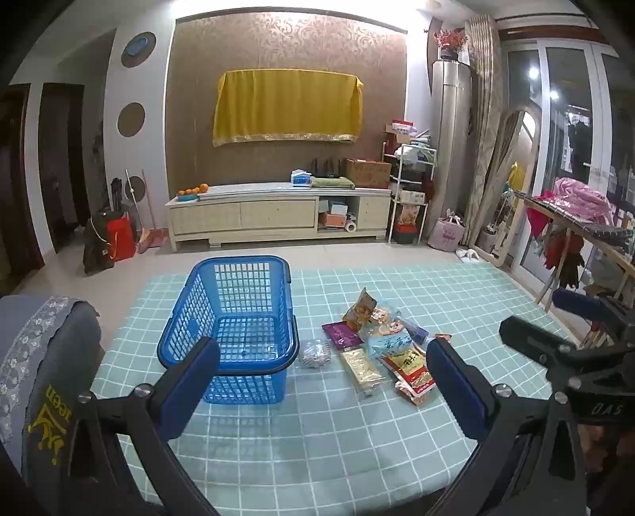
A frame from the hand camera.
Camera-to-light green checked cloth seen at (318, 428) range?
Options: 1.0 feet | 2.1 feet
1.0 feet
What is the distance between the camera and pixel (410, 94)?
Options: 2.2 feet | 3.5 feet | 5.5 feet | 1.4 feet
5.5 feet
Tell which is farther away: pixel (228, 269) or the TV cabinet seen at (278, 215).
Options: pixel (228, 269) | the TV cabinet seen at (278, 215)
the TV cabinet seen at (278, 215)
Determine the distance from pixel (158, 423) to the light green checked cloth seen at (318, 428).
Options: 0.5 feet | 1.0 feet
1.0 feet
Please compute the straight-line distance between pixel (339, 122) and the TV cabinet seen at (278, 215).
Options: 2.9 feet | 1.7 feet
2.9 feet
